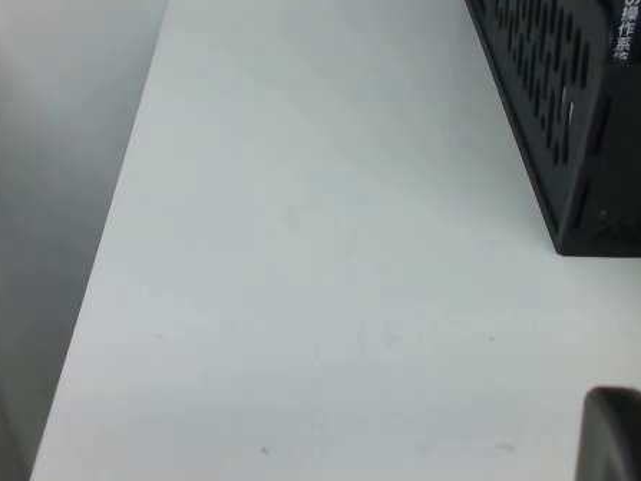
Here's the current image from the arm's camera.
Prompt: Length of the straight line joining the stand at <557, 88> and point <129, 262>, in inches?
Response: 8.3

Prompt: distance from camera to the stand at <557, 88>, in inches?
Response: 15.8

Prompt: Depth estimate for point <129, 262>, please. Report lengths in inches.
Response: 15.2

